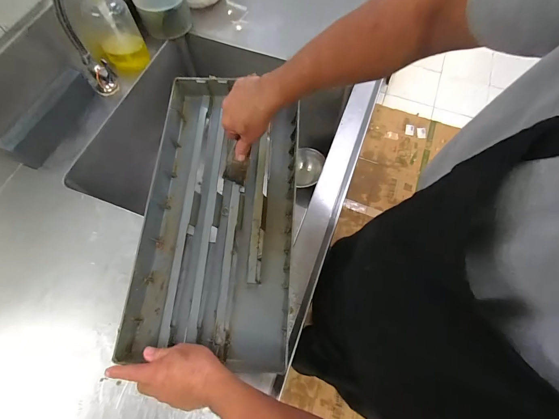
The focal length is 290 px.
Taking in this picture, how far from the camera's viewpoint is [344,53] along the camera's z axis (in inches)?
13.94

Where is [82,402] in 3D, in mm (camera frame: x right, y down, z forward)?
(-316, 309, 459)

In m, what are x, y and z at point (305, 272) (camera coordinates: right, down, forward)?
(0.049, 0.118, 0.533)

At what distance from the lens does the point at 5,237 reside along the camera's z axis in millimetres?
537

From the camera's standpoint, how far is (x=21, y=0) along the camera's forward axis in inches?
22.86

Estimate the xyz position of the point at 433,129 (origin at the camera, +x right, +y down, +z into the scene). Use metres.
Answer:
(0.892, -0.464, 1.665)

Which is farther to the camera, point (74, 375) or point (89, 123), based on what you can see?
point (89, 123)

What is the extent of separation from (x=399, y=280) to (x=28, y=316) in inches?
27.46

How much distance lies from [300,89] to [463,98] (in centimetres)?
160.0

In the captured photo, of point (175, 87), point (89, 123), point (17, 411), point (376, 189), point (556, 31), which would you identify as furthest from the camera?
point (376, 189)

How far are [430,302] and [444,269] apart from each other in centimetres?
7.1

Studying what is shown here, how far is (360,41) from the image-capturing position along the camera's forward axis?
0.337 metres

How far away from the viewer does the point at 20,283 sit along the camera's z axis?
0.524 meters

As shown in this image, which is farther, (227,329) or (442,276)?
(442,276)

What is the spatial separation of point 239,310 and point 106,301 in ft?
0.809

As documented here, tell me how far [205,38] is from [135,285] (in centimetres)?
66.0

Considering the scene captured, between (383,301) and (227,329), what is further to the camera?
(383,301)

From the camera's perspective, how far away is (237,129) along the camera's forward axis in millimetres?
471

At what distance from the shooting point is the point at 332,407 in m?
1.154

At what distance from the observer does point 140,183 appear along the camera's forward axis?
0.861 m

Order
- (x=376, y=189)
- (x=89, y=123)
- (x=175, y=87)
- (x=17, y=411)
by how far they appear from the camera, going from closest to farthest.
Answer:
(x=17, y=411), (x=175, y=87), (x=89, y=123), (x=376, y=189)

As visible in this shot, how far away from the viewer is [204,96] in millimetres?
636

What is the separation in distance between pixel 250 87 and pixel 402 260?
1.481 ft
